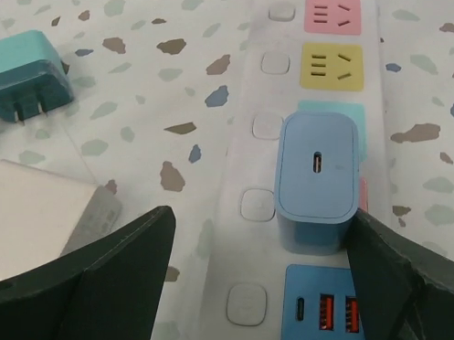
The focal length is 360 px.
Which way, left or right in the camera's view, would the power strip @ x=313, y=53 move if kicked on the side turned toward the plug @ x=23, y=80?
right
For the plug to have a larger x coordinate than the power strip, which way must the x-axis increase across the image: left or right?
left
